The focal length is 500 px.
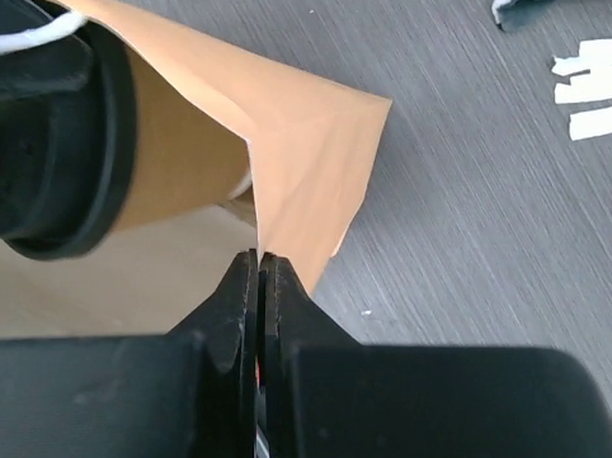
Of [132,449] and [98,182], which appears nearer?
[132,449]

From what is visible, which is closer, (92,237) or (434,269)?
(92,237)

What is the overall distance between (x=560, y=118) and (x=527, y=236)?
0.095m

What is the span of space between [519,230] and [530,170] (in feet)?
0.157

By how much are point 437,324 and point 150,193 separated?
32.6 centimetres

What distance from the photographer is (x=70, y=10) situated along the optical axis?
124 mm

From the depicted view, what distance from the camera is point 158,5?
1.313ft

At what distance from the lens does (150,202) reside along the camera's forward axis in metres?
0.158

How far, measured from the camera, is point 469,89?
0.393 metres

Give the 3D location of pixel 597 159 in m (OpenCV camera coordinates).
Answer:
(0.225, -0.054, 0.394)

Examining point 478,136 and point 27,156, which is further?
point 478,136

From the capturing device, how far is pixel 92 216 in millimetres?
140

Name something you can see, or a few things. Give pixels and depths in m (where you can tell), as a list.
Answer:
- bag (312, 145)
- cup (172, 149): 0.158 m

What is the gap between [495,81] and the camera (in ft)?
1.280

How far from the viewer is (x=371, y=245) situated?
0.419 m

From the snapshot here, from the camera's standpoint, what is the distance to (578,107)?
388mm

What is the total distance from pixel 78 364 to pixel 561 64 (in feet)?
1.399

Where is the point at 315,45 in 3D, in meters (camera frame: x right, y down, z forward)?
(0.008, -0.149, 0.396)
